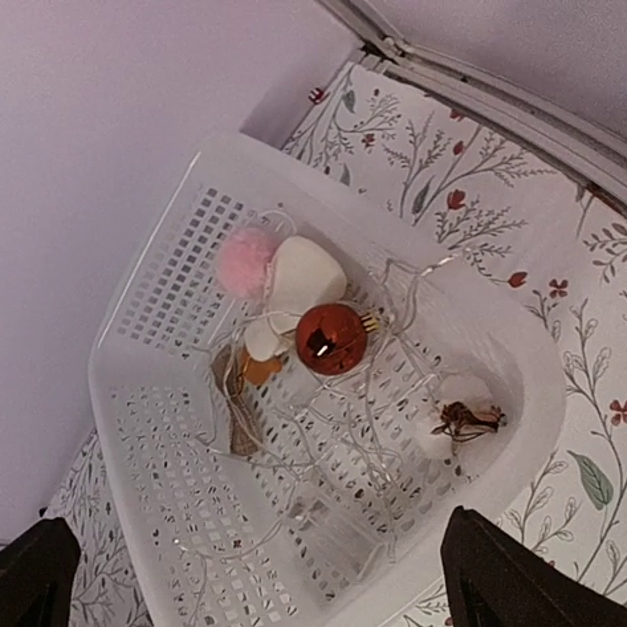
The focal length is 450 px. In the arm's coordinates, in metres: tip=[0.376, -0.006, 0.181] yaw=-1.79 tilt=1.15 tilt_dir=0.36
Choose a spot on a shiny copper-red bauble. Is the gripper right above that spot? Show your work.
Shiny copper-red bauble: pixel (330, 330)
Going straight down, the gripper lands at: (517, 499)
Error right in the picture ~ -0.085 m
Error up in the picture ~ 0.116 m
Picture right, in the arm's axes = (cos(yaw), sin(yaw)) = (cos(-1.79), sin(-1.79)) = (-0.217, -0.976)
Picture up, in the arm's axes = (-sin(yaw), cos(yaw)) = (0.976, -0.217)
Move = error right * picture right + error up * picture up = -0.085 * (-0.217, -0.976) + 0.116 * (0.976, -0.217) = (0.132, 0.058) m
New position = tip + move = (0.376, -0.006) + (0.132, 0.058) = (0.508, 0.052) m
Distance to move = sqrt(0.132**2 + 0.058**2) = 0.144 m
Lined up (within 0.02 m)? 0.144 >= 0.02, so no
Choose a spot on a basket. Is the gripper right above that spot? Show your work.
Basket: pixel (194, 507)
Going straight down, the gripper lands at: (517, 499)
Error right in the picture ~ -0.216 m
Error up in the picture ~ 0.012 m
Picture right, in the arm's axes = (cos(yaw), sin(yaw)) = (cos(-1.79), sin(-1.79)) = (-0.217, -0.976)
Picture up, in the arm's axes = (-sin(yaw), cos(yaw)) = (0.976, -0.217)
Move = error right * picture right + error up * picture up = -0.216 * (-0.217, -0.976) + 0.012 * (0.976, -0.217) = (0.059, 0.208) m
New position = tip + move = (0.376, -0.006) + (0.059, 0.208) = (0.435, 0.202) m
Distance to move = sqrt(0.059**2 + 0.208**2) = 0.216 m
Lined up (within 0.02 m)? 0.216 >= 0.02, so no
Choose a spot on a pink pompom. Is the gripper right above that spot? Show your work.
Pink pompom: pixel (244, 255)
Going straight down, the gripper lands at: (517, 499)
Error right in the picture ~ -0.164 m
Error up in the picture ~ 0.209 m
Picture right, in the arm's axes = (cos(yaw), sin(yaw)) = (cos(-1.79), sin(-1.79)) = (-0.217, -0.976)
Picture up, in the arm's axes = (-sin(yaw), cos(yaw)) = (0.976, -0.217)
Move = error right * picture right + error up * picture up = -0.164 * (-0.217, -0.976) + 0.209 * (0.976, -0.217) = (0.240, 0.115) m
New position = tip + move = (0.376, -0.006) + (0.240, 0.115) = (0.616, 0.109) m
Distance to move = sqrt(0.240**2 + 0.115**2) = 0.266 m
Lined up (within 0.02 m)? 0.266 >= 0.02, so no
